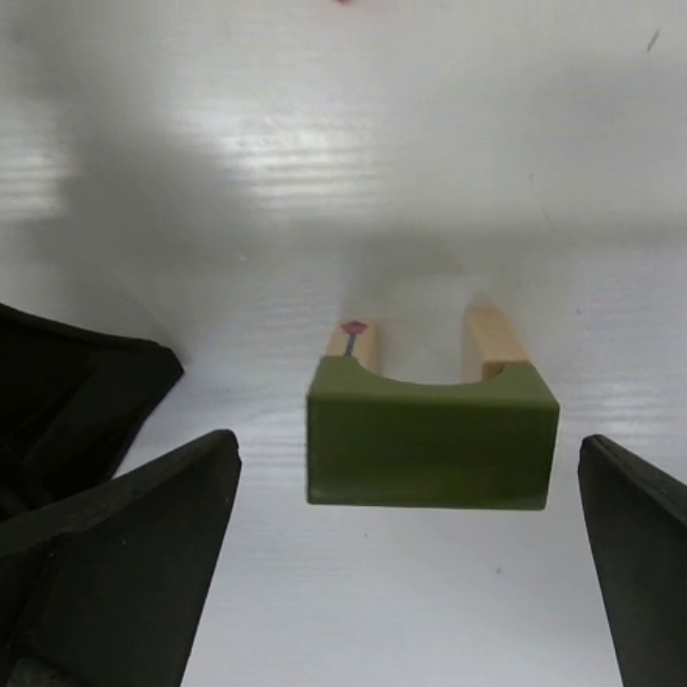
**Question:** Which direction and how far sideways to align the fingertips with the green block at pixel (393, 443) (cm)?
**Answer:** 0.3 cm left

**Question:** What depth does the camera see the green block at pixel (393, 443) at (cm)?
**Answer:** 14.4 cm

